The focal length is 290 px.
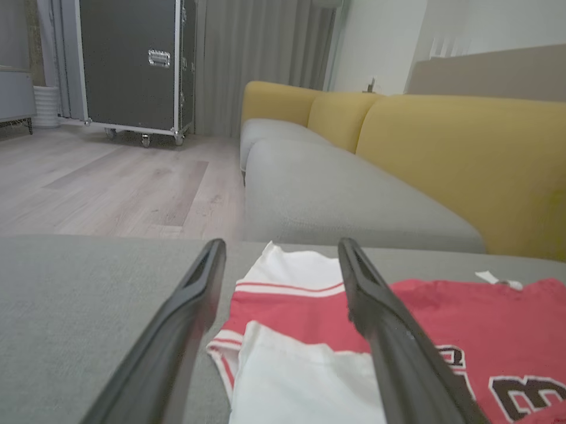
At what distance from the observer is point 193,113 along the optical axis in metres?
3.222

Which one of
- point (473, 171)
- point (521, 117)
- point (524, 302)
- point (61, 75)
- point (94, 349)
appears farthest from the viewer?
point (61, 75)

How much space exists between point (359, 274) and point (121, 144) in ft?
9.165

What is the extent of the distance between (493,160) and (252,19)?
10.558 feet

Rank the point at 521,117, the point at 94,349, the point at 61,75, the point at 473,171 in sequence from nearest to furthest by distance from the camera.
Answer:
the point at 94,349 → the point at 521,117 → the point at 473,171 → the point at 61,75

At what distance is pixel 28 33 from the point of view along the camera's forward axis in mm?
2357

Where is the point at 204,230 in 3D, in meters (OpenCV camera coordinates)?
(-0.337, 0.080, 1.232)

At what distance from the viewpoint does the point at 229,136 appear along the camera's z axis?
3.551 m

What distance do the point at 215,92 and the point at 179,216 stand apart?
251.0cm

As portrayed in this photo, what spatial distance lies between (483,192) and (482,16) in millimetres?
1396

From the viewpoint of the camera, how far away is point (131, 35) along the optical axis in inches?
82.95

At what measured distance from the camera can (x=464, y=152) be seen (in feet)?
2.897

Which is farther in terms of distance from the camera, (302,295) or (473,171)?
(473,171)

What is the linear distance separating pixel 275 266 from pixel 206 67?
3.492m

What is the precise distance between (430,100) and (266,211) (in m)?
0.880

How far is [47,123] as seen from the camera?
2.565 metres

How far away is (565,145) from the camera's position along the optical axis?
0.625 metres

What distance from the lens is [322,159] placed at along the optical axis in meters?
1.154

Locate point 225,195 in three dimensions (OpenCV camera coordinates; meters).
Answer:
(-0.332, -0.093, 1.660)

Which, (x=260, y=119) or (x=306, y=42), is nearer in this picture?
(x=260, y=119)

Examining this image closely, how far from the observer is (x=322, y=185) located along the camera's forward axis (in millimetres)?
786

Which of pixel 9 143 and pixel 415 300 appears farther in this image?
pixel 9 143

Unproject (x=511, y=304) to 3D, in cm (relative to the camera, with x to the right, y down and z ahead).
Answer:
(27.5, 11.1, 33.6)
